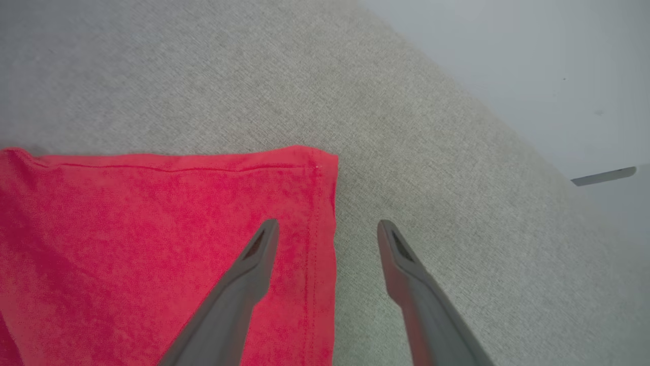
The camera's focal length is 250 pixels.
Need depth of point [322, 118] from the camera.

It's 17.3 cm away.

What's the distance from my viewpoint to point [399, 122]?

The camera is 18.6 cm from point [399, 122].

Less than 20 cm from the camera: is that where point [80, 343] is? True or false?

true

checking depth order, point [387, 73] or point [191, 247] nearer the camera?

Point [191, 247] is in front.

How much deeper does point [570, 104] sit in the image than point [573, 201]?

Estimated 10.1 cm.

Measure how far point [191, 247] and point [322, 118] are from each other.

11.4 cm

